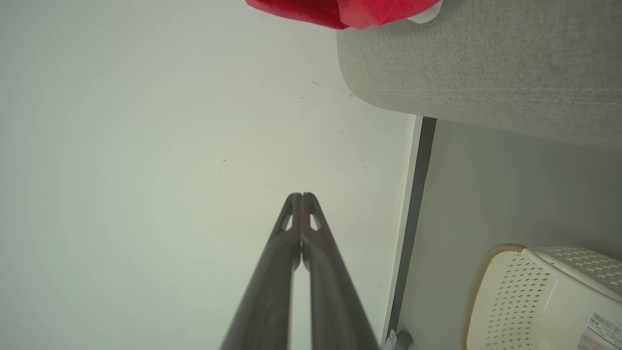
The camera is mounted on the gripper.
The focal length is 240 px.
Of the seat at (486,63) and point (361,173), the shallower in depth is the seat at (486,63).
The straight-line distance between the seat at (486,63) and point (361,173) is 55 cm.
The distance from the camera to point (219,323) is 87 cm.
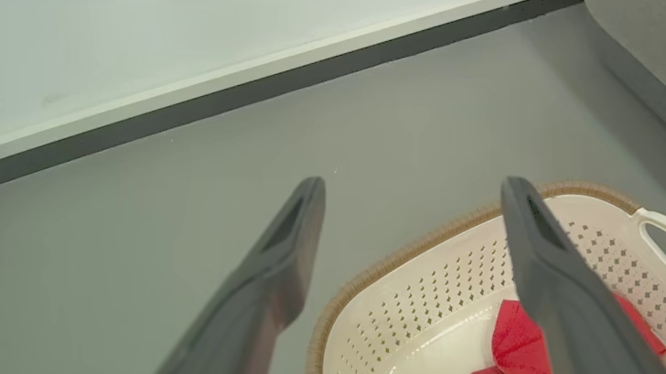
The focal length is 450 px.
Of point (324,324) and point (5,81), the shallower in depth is point (324,324).
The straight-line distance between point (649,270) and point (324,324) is 28 cm.
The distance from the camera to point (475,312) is 45 cm.
